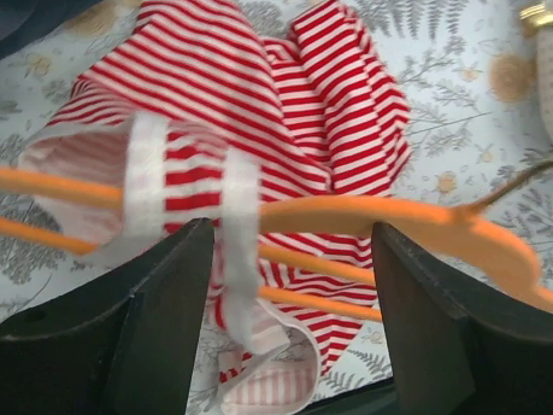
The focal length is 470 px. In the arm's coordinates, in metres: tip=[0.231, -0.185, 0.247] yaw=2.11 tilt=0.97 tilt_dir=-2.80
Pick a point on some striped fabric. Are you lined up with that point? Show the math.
Striped fabric: pixel (193, 91)
Spot straight below the gripper: (279, 229)
Offset right in the picture ~ -0.019 m
Offset up in the picture ~ 0.086 m
Picture right, in the arm's axes = (cos(yaw), sin(yaw)) = (cos(2.11), sin(2.11)) = (-0.513, 0.858)
Picture up, in the arm's axes = (-sin(yaw), cos(yaw)) = (-0.858, -0.513)
Move = offset right * picture right + offset up * picture up = -0.019 * (-0.513, 0.858) + 0.086 * (-0.858, -0.513) = (-0.064, -0.060) m
Target = tip + move = (0.231, -0.185) + (-0.064, -0.060) = (0.167, -0.245) m
Length of the move = sqrt((-0.064)**2 + (-0.060)**2) = 0.088 m
Lined up (within 0.02 m)? 0.088 >= 0.02, so no
